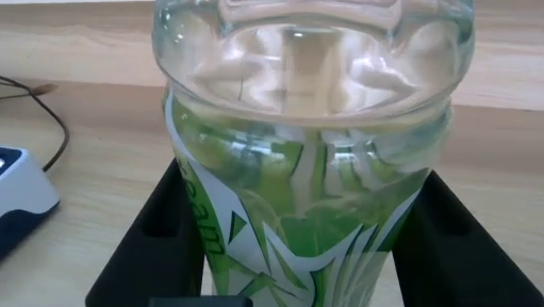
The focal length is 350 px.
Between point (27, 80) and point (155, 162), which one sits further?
point (27, 80)

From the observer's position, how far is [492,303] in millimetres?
62

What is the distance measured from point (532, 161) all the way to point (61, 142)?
51.9 centimetres

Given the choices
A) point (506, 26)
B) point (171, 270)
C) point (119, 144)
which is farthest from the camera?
point (119, 144)

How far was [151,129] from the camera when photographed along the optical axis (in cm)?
43.6

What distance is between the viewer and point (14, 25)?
568 mm

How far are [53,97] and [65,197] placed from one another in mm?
289

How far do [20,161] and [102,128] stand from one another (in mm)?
162

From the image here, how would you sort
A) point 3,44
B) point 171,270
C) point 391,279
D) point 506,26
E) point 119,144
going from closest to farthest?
1. point 171,270
2. point 391,279
3. point 506,26
4. point 119,144
5. point 3,44

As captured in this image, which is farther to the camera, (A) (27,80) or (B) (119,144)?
(A) (27,80)

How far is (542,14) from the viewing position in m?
0.333

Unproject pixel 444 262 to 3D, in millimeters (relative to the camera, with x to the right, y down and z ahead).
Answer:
(35, 22, 71)

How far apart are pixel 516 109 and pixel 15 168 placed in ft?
1.680

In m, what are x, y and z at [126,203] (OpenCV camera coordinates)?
(-0.137, 0.047, 0.323)

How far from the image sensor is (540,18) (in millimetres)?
335

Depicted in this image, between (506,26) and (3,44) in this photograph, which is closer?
(506,26)

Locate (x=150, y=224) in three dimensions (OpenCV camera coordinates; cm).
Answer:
(-3.0, 1.7, 8.4)

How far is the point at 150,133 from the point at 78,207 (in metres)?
0.130

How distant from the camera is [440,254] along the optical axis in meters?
0.073

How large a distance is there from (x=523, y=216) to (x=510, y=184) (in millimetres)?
38

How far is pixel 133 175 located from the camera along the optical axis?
35.8 cm

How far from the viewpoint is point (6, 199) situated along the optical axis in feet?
0.933

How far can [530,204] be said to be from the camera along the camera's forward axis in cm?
27.8
